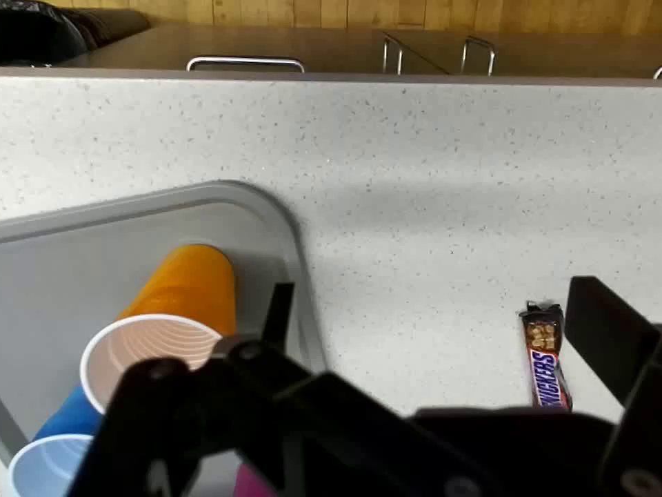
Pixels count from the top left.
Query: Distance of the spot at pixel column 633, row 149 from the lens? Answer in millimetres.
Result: 379 mm, roughly.
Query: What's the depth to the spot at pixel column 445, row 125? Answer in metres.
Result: The spot at pixel column 445, row 125 sits about 0.360 m away.
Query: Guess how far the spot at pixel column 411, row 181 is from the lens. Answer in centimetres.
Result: Its depth is about 37.8 cm.
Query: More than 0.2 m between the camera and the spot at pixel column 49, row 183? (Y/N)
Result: Y
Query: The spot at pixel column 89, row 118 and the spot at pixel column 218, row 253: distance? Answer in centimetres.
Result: The distance is about 12.9 cm.
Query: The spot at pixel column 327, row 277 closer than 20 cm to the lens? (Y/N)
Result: N
